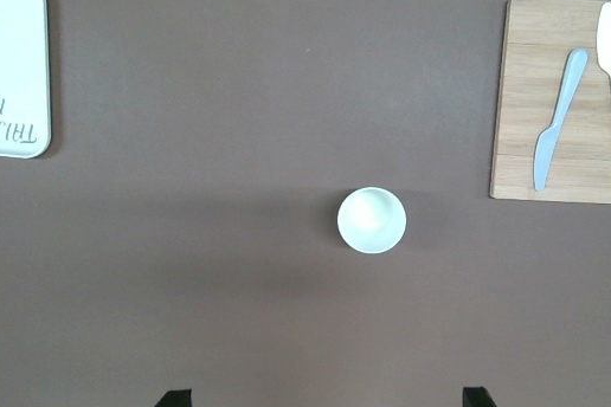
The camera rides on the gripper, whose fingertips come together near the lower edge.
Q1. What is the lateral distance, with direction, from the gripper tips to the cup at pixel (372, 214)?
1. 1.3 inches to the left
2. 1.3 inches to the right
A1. 2

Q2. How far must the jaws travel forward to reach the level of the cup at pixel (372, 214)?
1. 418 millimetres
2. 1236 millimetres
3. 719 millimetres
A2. 1

